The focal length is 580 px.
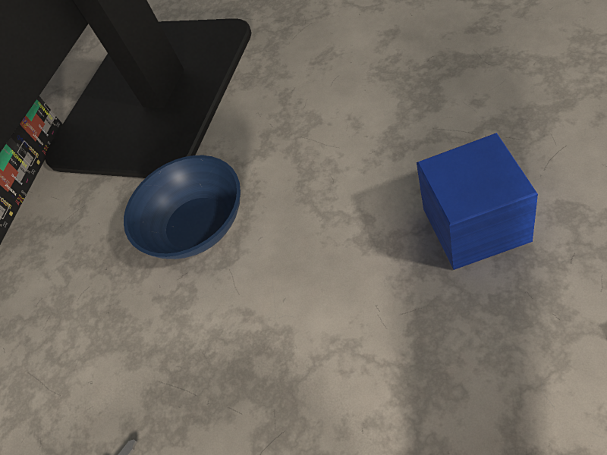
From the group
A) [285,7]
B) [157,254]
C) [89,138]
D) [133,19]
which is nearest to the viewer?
[157,254]

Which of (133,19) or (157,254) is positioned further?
(133,19)

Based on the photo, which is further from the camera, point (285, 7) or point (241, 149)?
point (285, 7)

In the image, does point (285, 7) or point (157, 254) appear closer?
point (157, 254)

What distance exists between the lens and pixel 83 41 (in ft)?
2.338

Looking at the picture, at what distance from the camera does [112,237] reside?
51.7cm

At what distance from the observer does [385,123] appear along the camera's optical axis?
1.677 ft

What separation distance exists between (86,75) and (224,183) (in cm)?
28.5

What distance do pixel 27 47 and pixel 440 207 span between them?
0.339m

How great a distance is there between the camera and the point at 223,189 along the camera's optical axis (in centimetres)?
49.9

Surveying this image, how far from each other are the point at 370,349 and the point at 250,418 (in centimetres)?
9.3

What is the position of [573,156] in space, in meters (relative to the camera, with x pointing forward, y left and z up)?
(0.443, -0.205, 0.054)

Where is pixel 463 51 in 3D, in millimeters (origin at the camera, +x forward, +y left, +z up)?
(537, -147, 162)

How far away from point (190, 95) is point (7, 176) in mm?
190

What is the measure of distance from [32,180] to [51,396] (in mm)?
240

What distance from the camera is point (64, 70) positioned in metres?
0.688

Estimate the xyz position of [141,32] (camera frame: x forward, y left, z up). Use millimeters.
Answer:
(542, 150, 181)

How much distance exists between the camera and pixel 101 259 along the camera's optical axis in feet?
1.660

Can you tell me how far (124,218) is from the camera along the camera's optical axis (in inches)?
18.93

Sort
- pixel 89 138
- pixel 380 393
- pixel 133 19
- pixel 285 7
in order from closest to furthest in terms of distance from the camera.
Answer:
pixel 380 393 → pixel 133 19 → pixel 89 138 → pixel 285 7

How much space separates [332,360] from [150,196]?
218 mm

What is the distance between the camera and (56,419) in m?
0.429

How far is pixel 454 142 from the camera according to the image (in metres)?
0.480
